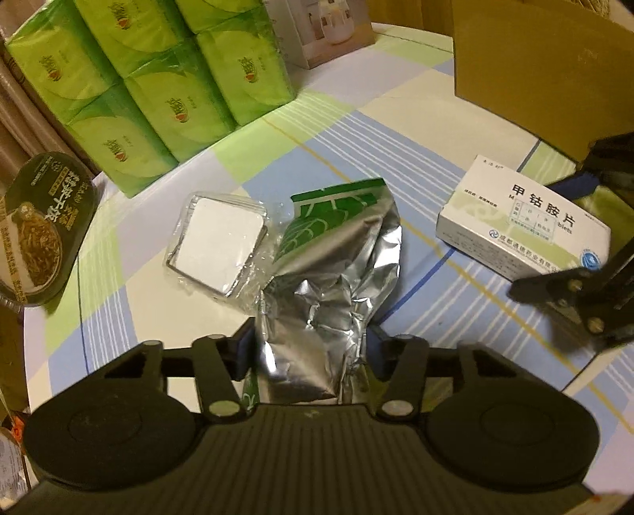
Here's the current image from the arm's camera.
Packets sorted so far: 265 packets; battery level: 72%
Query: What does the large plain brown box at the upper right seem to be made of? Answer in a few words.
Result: Brown cardboard
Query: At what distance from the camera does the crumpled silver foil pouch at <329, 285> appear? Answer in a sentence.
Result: It's about 12.5 centimetres away.
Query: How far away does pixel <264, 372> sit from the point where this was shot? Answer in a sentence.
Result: I'd estimate 11.2 centimetres.
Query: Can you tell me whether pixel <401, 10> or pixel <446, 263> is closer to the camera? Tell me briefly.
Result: Closer: pixel <446, 263>
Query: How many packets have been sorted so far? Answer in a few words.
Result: 265 packets
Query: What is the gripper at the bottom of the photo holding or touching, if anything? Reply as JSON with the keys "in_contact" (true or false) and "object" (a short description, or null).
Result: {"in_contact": true, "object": "silver foil packet with a green top"}
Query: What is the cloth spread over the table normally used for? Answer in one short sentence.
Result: It is used to cover and protect a table.
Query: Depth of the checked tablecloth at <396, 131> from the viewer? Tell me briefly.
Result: 25.1 centimetres from the camera.
